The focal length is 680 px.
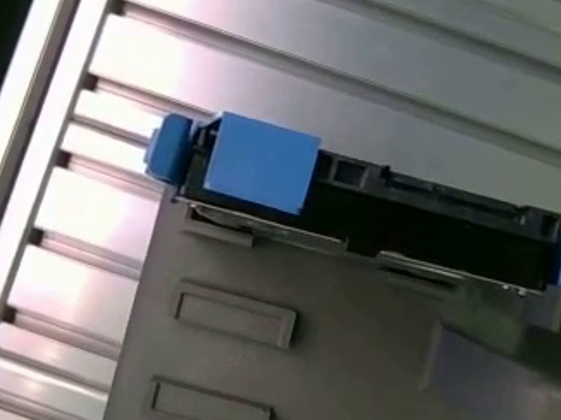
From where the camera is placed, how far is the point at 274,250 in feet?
1.060

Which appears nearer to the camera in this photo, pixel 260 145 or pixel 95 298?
pixel 260 145

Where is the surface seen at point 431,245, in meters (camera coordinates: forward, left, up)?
(0.178, -0.039, -0.009)

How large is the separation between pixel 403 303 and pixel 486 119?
0.100 metres

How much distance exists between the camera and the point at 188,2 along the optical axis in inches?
13.19

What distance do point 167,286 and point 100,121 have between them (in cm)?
8.7

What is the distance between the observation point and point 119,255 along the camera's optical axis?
0.329m

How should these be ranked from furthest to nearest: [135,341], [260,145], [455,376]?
[135,341], [455,376], [260,145]

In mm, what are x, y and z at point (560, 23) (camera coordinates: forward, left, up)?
(339, -140, 93)

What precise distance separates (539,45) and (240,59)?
149 mm

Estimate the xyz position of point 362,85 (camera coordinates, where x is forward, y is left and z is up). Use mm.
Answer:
(336, -40, 62)

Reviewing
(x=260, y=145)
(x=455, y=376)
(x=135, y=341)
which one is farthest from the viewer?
(x=135, y=341)

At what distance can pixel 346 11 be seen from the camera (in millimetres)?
337

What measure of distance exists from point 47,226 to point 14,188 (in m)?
0.024

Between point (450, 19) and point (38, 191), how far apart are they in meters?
0.219

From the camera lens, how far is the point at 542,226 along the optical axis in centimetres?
17.9

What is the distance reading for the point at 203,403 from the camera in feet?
1.027

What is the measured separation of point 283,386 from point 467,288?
0.099m

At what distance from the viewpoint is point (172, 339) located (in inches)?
12.60

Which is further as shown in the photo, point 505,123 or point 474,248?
point 505,123

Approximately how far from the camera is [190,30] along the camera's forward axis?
0.335m

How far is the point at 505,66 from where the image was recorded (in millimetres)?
338

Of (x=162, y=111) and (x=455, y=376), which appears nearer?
(x=455, y=376)
